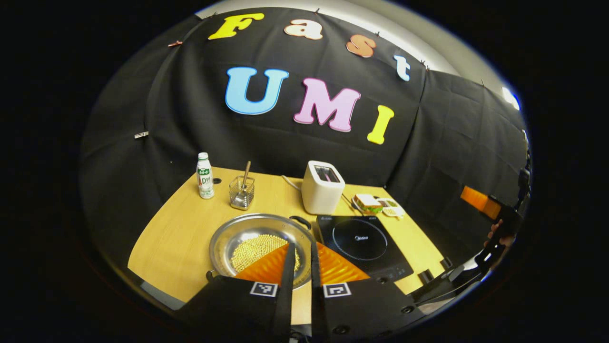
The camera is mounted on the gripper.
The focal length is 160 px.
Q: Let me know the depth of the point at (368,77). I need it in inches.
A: Around 27.9 inches.
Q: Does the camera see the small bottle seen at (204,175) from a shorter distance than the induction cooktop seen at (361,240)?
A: Nope
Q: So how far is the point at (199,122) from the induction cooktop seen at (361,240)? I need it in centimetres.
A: ~98.5 centimetres
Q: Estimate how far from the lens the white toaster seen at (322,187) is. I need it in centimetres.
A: It's roughly 52.7 centimetres from the lens.
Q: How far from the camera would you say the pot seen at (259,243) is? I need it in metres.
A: Estimated at 0.396 metres.
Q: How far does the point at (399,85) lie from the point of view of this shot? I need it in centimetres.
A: About 74.9 centimetres from the camera.
